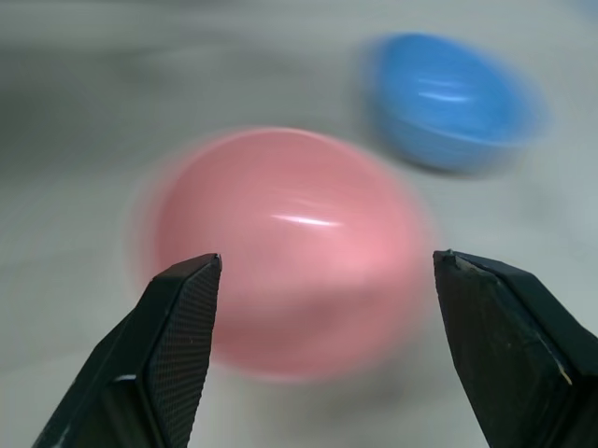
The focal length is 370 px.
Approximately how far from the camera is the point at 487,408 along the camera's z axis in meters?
0.074

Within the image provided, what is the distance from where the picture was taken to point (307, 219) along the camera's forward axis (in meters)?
0.229

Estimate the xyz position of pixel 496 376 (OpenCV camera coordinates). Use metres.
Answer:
(0.039, 0.030, 0.070)

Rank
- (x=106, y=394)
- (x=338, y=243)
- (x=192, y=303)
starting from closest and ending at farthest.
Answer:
1. (x=106, y=394)
2. (x=192, y=303)
3. (x=338, y=243)

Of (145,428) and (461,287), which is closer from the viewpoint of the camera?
(145,428)

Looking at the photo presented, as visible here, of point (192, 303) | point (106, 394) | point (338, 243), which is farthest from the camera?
point (338, 243)

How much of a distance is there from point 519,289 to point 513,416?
2.3cm

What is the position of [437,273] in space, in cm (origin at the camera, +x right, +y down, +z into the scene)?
(4.0, 1.4, 10.2)

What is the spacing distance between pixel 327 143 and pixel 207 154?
73 mm

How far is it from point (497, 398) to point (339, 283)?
143mm

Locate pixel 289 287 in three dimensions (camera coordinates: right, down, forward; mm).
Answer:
(-3, 35, 205)

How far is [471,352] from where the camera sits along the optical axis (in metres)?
0.080

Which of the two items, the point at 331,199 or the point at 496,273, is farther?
the point at 331,199

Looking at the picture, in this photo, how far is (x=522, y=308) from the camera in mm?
66

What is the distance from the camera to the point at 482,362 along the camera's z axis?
0.247 feet

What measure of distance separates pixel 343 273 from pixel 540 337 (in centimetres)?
15.7

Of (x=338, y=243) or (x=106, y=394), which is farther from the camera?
(x=338, y=243)

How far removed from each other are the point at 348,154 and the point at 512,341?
17.9cm

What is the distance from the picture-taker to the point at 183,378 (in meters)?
0.072

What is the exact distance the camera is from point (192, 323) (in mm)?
78

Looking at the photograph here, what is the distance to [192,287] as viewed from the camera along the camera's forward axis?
0.256 feet

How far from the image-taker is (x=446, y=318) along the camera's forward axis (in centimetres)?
9.6

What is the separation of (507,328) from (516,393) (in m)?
0.011
